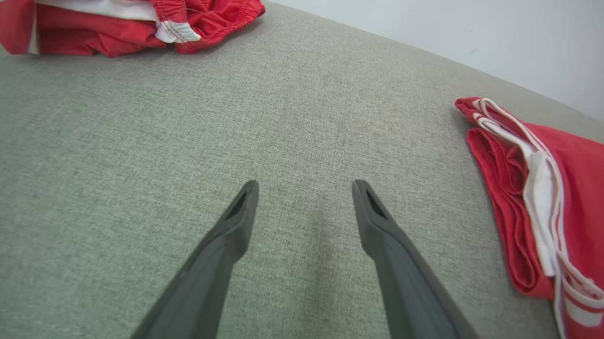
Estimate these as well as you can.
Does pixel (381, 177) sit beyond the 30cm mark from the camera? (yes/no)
No.

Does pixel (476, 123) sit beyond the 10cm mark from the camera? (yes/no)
Yes.

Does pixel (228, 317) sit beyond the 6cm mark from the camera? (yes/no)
Yes.

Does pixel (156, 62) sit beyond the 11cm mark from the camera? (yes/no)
Yes.

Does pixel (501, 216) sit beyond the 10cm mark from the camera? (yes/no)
Yes.

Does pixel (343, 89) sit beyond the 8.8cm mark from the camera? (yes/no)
Yes.

